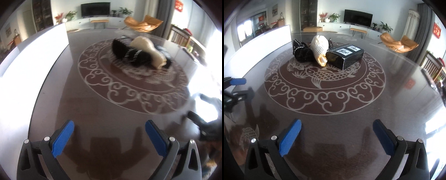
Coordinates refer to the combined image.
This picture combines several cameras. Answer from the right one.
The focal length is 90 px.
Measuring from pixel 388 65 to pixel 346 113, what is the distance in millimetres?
242

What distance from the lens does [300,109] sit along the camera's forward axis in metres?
0.127

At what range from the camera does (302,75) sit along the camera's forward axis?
174 mm

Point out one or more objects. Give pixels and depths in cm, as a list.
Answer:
- black pouch (302, 52): 17.4 cm
- black box (347, 55): 17.2 cm
- table (362, 110): 13.4 cm

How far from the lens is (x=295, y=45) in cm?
18.2

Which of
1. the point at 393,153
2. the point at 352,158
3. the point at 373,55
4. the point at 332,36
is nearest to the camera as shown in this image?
the point at 393,153

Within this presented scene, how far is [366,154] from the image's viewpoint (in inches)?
3.60

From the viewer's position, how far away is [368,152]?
0.094m

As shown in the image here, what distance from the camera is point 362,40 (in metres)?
0.385

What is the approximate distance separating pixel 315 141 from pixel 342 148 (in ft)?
0.122

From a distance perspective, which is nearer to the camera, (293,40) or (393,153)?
(393,153)

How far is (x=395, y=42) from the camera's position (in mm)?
1126

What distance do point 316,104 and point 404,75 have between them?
0.289 metres

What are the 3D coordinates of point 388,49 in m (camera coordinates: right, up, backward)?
(0.304, 0.273, -0.381)

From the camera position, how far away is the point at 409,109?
14.0 centimetres

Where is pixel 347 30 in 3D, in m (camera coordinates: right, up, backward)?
(0.349, 2.031, -2.074)

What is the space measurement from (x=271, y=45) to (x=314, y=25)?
316.4 centimetres

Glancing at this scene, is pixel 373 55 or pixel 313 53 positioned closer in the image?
pixel 313 53
